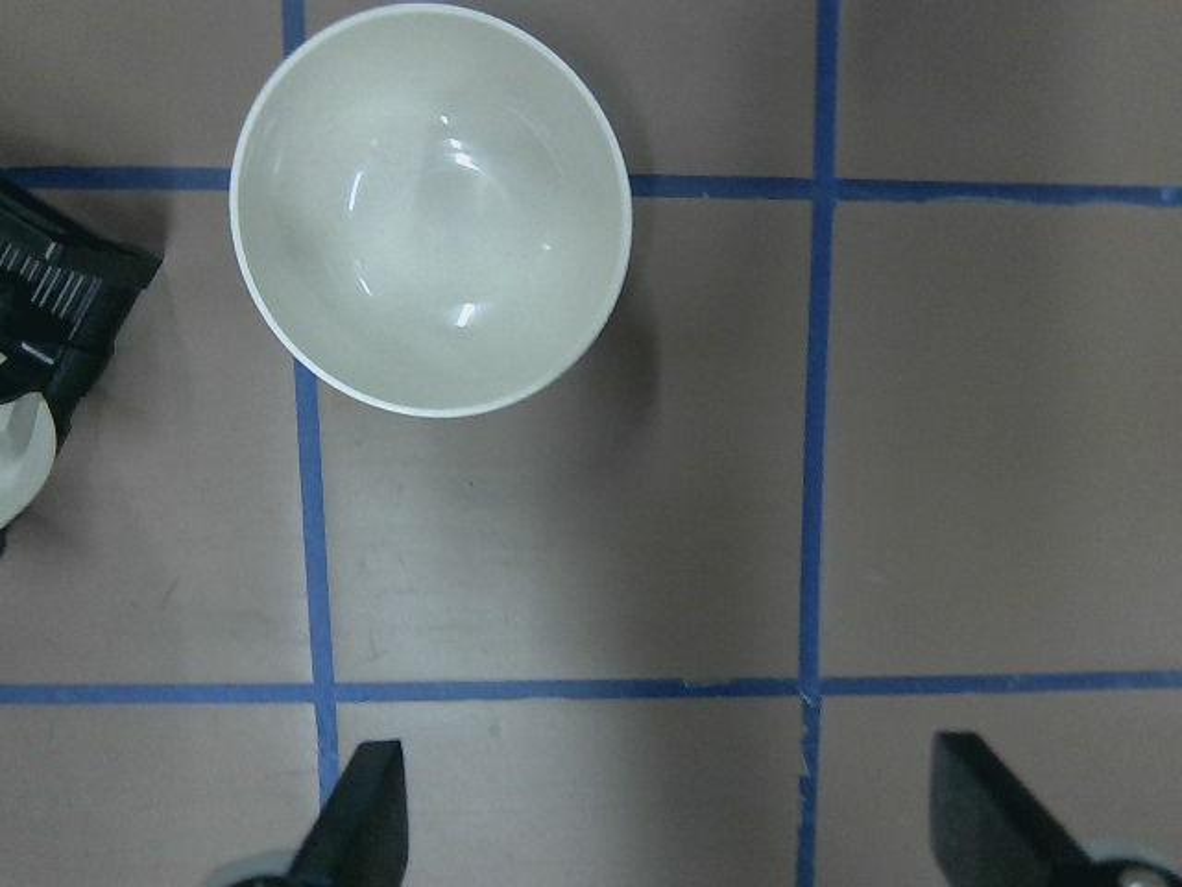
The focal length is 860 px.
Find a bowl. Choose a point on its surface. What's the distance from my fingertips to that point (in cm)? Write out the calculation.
Where the fingertips would meet: at (662, 754), depth ~ 16.0 cm
Bowl: at (433, 202), depth ~ 38.7 cm
Forward = object depth - fingertip depth = 38.7 - 16.0 = 22.7 cm
Right of the fingertips ~ -8.6 cm
Down from the fingertips ~ -16.8 cm
Total distance = sqrt(forward**2 + right**2 + down**2) = sqrt(22.7**2 + (-8.6)**2 + (-16.8)**2) = 29.5 cm
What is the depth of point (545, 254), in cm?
38.7
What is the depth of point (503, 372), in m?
0.354
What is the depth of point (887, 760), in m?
0.439
